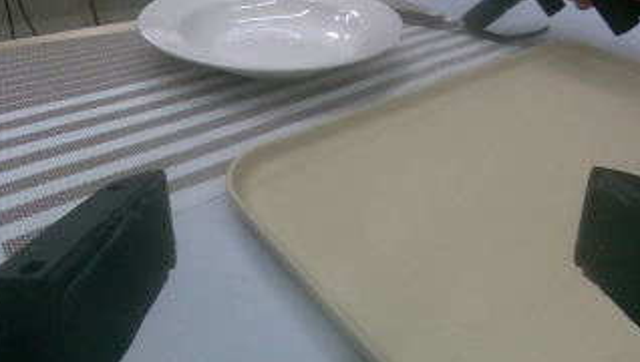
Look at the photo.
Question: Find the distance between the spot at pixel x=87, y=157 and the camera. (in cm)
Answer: 25.4

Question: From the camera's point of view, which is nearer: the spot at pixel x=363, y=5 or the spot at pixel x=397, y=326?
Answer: spot at pixel x=397, y=326

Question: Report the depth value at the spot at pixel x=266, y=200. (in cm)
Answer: 22.9

